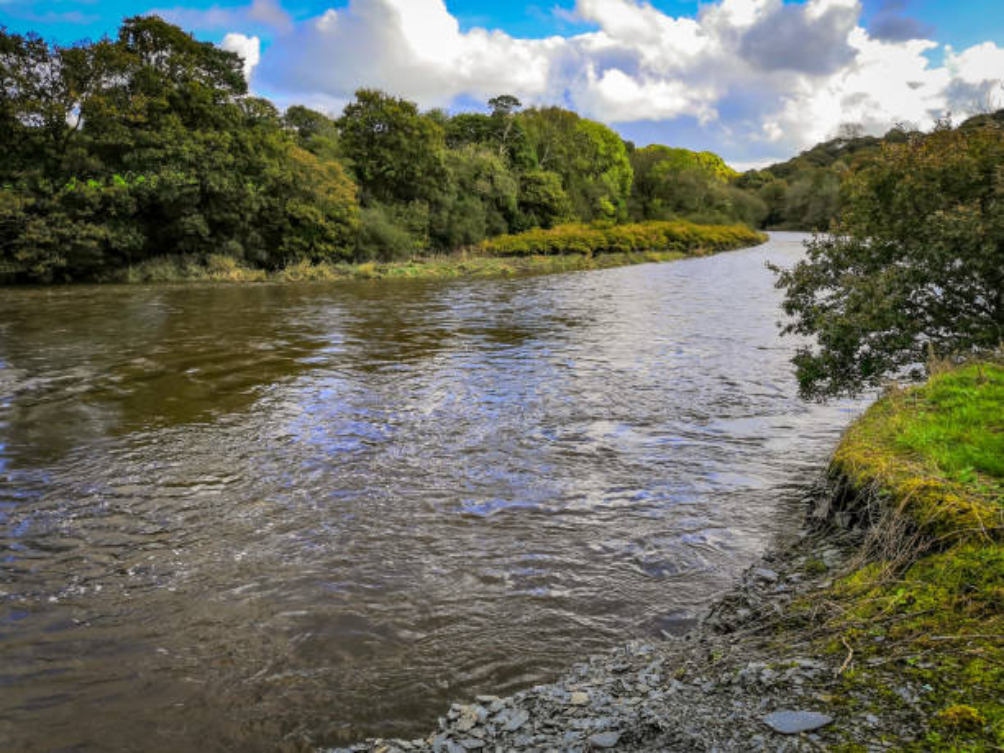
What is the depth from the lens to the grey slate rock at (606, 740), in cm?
312.2
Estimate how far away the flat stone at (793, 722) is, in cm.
285.9
